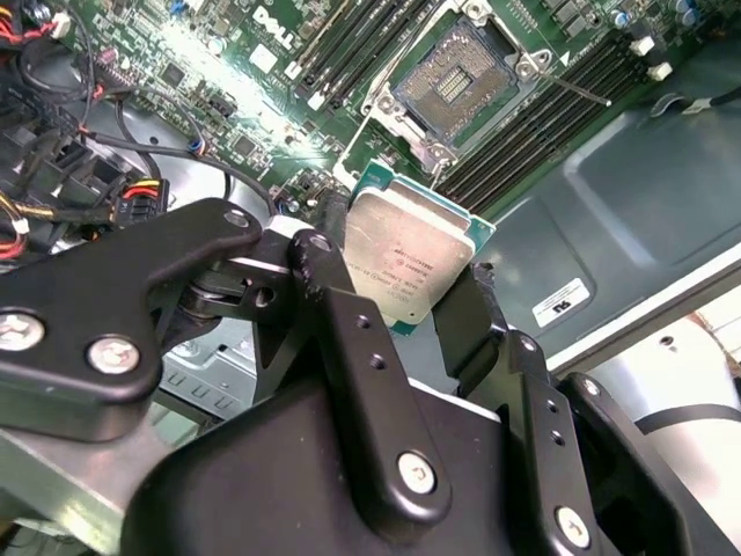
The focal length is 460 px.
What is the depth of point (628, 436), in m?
0.102
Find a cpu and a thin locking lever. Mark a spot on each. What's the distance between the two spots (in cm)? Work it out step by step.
Cpu: pixel (405, 261), depth ≈ 14.8 cm
Thin locking lever: pixel (573, 87), depth ≈ 27.1 cm
Gap across the image ≈ 15.4 cm
Depth gap = 27.1 − 14.8 = 12.3 cm
Straight-line distance = √(gap across the image² + depth gap²) = √(15.4² + 12.3²) = 19.7 cm
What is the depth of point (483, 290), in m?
0.141
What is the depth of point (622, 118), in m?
0.291
